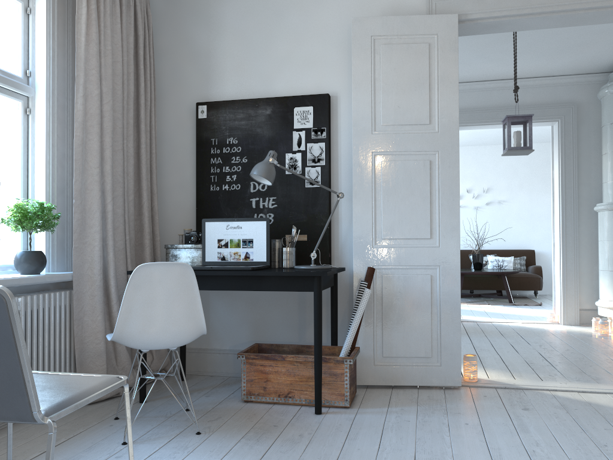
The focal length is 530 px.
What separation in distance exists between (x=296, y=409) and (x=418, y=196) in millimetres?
1481

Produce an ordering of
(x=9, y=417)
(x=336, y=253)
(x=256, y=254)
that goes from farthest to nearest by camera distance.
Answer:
1. (x=336, y=253)
2. (x=256, y=254)
3. (x=9, y=417)

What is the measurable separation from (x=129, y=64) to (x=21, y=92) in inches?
29.3

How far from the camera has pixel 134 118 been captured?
3572 mm

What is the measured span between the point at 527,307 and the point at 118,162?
253 inches

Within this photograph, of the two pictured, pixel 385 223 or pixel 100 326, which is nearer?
pixel 100 326

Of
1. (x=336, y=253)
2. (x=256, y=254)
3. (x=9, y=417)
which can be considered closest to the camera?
(x=9, y=417)

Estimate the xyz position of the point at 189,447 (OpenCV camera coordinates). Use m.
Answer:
(-0.52, 0.92, 2.37)

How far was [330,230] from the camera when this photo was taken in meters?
3.52

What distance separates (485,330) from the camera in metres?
5.65

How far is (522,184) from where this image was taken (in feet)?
32.5

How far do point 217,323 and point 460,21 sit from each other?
2.57 m

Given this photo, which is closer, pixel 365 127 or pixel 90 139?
pixel 90 139

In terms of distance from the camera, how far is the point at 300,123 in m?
3.56

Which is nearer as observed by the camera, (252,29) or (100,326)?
(100,326)

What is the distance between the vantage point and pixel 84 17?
2982 mm

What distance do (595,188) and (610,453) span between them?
4.46 m

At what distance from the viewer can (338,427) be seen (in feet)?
8.59

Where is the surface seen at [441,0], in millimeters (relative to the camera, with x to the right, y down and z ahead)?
(861, -1523, 3386)

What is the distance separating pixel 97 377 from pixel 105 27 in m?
2.31

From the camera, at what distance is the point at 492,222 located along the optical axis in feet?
32.8

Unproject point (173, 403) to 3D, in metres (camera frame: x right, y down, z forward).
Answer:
(-0.76, 0.94, 3.04)

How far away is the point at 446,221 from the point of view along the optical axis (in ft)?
10.9
